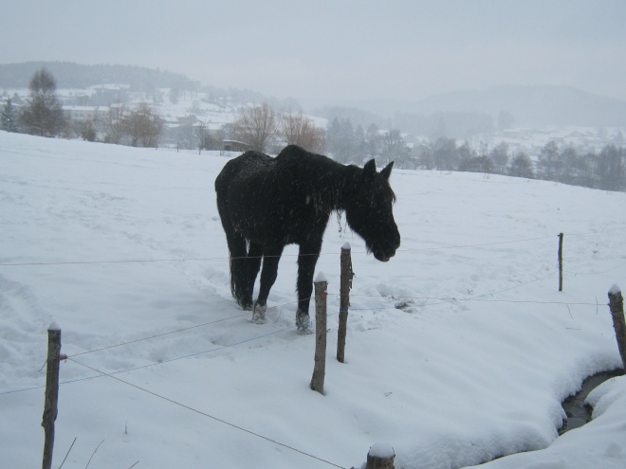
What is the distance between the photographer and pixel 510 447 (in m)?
4.15

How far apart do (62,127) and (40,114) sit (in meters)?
2.82

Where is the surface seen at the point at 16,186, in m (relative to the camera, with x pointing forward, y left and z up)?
(12.85, 8.87, 1.45)

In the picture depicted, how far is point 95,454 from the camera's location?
297cm

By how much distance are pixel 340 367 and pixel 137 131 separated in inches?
2127

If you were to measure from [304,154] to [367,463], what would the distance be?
373 centimetres

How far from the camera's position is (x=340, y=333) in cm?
493

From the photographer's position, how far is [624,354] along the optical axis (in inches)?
161

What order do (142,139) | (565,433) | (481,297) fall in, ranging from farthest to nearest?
1. (142,139)
2. (481,297)
3. (565,433)

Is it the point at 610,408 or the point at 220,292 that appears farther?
the point at 220,292

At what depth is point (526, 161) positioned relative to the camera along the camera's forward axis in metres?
69.0

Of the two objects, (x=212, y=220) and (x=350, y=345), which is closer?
(x=350, y=345)

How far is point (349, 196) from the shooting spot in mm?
5072

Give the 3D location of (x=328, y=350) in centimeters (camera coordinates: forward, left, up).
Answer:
(516, -19, -137)

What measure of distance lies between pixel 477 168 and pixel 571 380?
62730 millimetres

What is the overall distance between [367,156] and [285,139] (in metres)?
23.5

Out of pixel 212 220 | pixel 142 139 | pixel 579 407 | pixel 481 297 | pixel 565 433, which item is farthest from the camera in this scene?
pixel 142 139

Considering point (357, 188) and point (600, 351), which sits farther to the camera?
point (600, 351)

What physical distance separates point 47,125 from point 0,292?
1947 inches

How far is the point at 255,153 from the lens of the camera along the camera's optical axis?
6153mm

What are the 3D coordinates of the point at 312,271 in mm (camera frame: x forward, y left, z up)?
(5257, 6, -448)

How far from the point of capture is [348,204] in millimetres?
5105

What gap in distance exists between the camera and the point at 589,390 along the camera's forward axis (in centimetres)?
571
